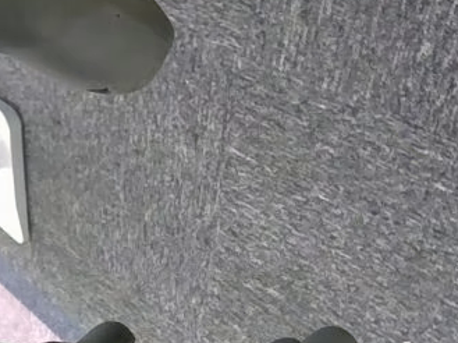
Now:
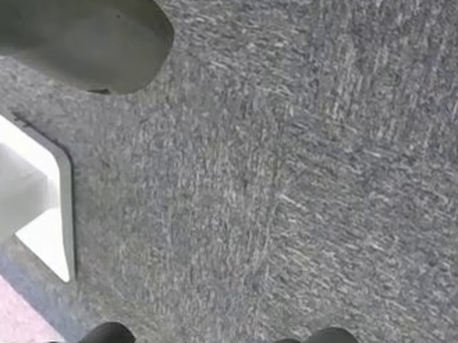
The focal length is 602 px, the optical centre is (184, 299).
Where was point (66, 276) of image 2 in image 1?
[20, 238]
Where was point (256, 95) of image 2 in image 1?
[205, 48]
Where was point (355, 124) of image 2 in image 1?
[301, 76]
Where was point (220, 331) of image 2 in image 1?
[175, 286]
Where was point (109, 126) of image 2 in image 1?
[58, 81]
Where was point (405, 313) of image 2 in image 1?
[350, 261]
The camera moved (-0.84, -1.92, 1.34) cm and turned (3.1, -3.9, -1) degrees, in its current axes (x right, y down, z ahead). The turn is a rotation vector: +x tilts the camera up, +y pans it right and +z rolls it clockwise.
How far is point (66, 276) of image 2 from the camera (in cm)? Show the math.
Match in image 1: (20, 238)
Lens distortion: small
Corrected for the turn = (20, 238) rotated by (-3.1, 3.9, 1) degrees = (65, 269)
Disparity in y = 269 − 276 = -7 px, too small to triangulate
Depth by eye ≈ 136.0 cm
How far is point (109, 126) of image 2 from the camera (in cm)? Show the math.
Match in image 1: (58, 81)
Lens distortion: small
Corrected for the turn = (58, 81) rotated by (-3.1, 3.9, 1) degrees = (105, 118)
Disparity in y = 118 − 126 = -8 px, too small to triangulate
Depth by eye ≈ 103.7 cm
